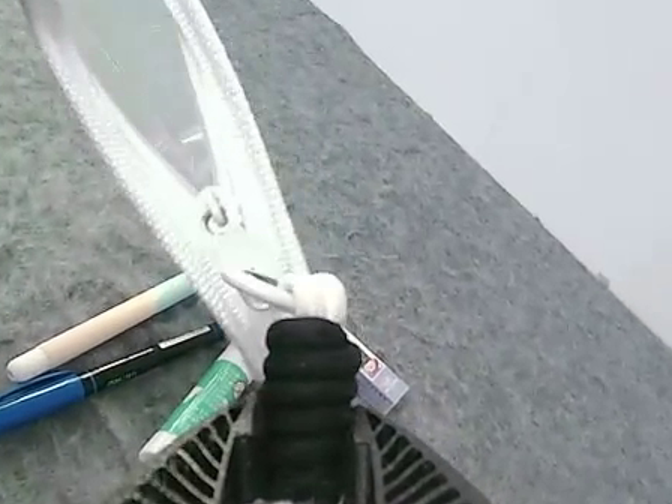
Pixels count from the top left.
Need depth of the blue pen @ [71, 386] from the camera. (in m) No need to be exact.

0.29 m

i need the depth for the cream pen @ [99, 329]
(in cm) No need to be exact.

31 cm

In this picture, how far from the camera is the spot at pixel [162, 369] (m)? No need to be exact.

0.32 m

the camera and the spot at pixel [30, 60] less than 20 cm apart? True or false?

false

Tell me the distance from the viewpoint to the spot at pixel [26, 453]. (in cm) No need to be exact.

27 cm

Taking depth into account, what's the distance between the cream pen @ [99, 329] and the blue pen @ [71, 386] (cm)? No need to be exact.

3 cm

